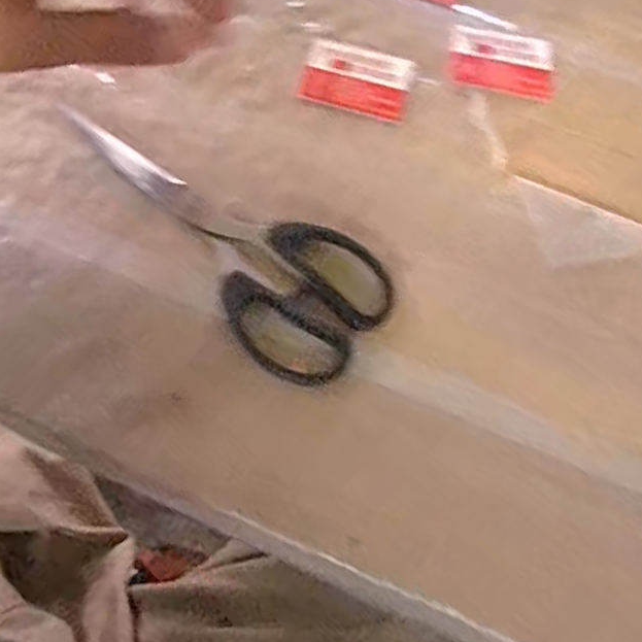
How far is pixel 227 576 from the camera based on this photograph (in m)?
0.410

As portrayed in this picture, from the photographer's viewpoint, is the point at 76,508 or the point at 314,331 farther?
the point at 76,508

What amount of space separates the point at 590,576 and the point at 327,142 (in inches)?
8.43

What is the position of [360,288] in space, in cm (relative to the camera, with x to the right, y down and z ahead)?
(1.6, -1.6, 32.6)

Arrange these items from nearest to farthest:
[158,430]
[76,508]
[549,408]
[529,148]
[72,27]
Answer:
[72,27] < [158,430] < [549,408] < [529,148] < [76,508]

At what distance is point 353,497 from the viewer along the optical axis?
0.997 ft

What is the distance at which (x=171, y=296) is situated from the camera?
31.7cm

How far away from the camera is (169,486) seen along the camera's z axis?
29.4 cm

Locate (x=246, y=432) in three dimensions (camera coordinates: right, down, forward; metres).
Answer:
(-0.032, 0.044, 0.303)

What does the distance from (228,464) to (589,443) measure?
0.497 ft

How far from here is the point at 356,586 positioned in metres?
0.294

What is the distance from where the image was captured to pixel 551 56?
38.4 centimetres

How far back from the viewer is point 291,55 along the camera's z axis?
365mm

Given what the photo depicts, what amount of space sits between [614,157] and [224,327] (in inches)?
8.32

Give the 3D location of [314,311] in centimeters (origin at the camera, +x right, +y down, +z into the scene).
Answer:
(-0.4, -0.5, 32.0)

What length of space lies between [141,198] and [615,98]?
24.6 cm

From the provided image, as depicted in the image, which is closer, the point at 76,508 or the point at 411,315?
the point at 411,315

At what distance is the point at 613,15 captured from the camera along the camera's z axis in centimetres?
40.1

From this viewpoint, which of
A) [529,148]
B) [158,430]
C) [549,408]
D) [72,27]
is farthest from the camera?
[529,148]

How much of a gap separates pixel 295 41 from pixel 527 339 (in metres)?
0.187

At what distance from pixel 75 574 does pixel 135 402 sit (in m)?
0.258

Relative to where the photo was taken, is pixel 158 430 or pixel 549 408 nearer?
pixel 158 430

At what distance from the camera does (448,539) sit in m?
0.305
